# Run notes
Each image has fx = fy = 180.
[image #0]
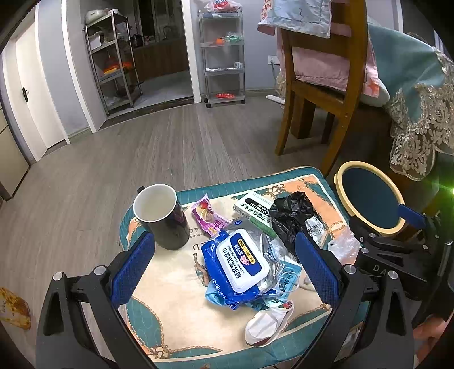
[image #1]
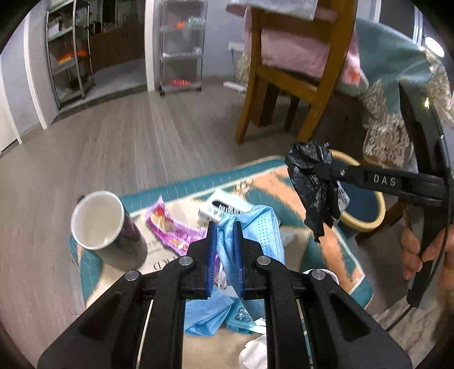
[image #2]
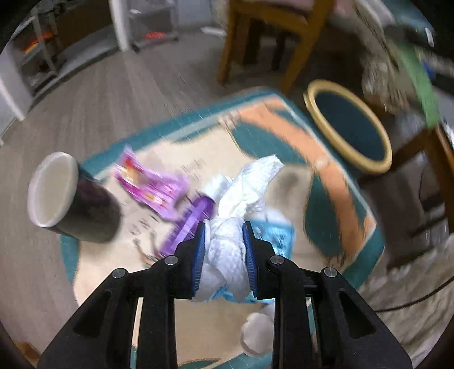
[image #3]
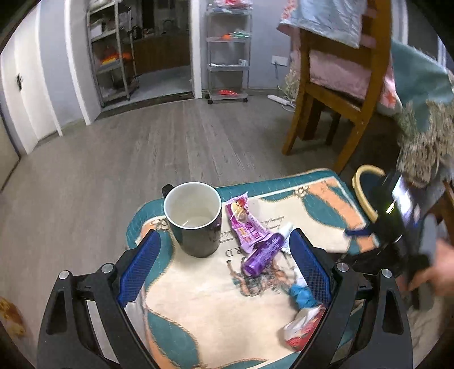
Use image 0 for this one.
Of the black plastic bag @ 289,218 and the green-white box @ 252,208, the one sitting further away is the green-white box.
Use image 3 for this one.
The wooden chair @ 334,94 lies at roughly 483 millimetres from the camera.
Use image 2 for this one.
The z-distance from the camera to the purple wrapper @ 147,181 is 212 millimetres.
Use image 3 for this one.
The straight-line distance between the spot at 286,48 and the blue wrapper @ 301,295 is 1843 millimetres.
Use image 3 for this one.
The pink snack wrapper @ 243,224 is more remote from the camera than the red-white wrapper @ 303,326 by 144 millimetres.
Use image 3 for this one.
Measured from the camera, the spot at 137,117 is 1218 millimetres away.
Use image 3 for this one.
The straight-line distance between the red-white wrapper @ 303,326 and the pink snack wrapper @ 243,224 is 216 millimetres.
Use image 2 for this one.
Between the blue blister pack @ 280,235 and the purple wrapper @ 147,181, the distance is 177 millimetres.
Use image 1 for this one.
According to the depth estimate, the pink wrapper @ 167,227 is 266 millimetres from the camera.
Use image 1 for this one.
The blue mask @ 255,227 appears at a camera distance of 125 millimetres.
